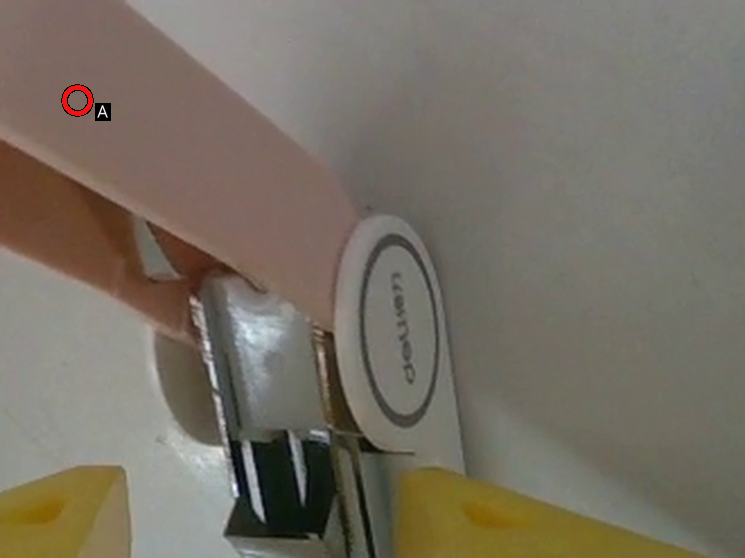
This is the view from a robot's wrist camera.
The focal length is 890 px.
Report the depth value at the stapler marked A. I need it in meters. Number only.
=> 0.062
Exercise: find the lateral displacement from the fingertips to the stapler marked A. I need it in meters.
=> left: 0.013
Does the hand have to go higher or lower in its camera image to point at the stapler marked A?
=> up
